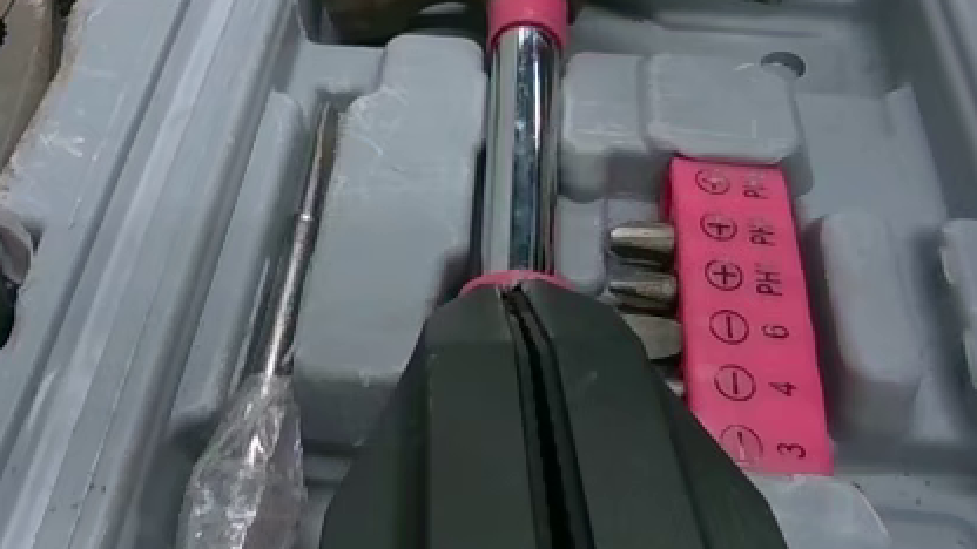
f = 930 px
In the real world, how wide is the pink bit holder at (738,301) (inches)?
0.6 inches
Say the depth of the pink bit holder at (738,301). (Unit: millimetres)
113 millimetres
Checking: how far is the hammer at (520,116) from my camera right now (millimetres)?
132 millimetres
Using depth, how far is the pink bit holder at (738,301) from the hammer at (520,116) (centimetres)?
4.1 centimetres
